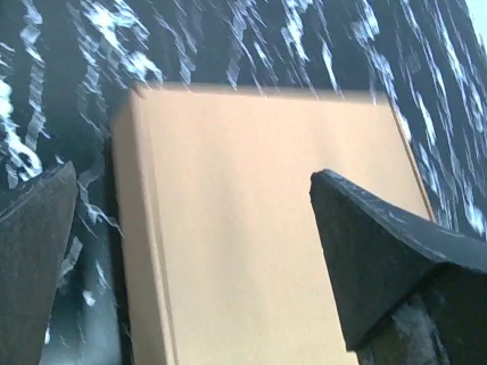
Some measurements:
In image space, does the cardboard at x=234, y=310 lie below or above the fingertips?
below

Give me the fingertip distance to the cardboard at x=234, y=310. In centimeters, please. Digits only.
15.8

